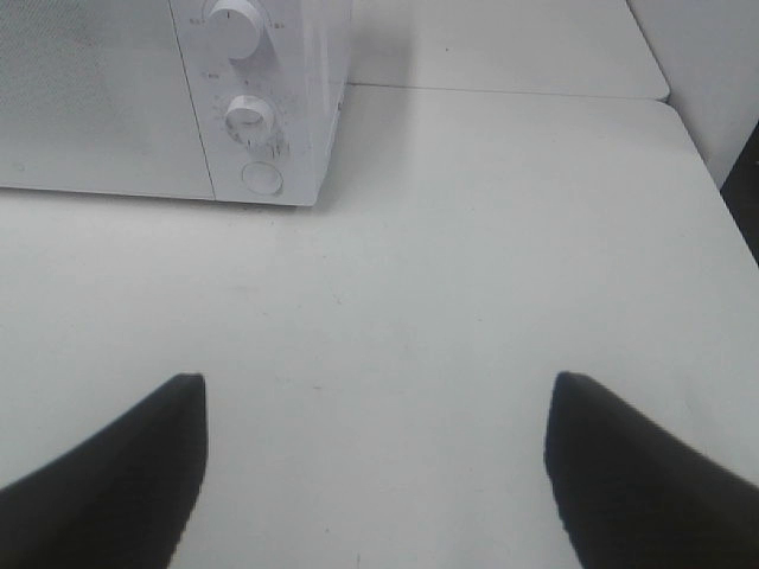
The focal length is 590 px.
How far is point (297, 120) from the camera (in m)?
0.471
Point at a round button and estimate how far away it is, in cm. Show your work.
Location: (262, 178)
Edge pixels: (242, 178), (281, 178)
Size in the image = 281 − 242 = 39 px
Physical size ≈ 3.5 cm
Distance = focal length × physical size ÷ size in the image = 590 × 3.5 ÷ 39 = 52.9 cm
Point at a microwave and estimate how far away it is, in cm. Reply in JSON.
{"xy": [193, 100], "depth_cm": 46.5}
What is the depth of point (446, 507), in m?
0.372
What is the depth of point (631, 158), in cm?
62.7
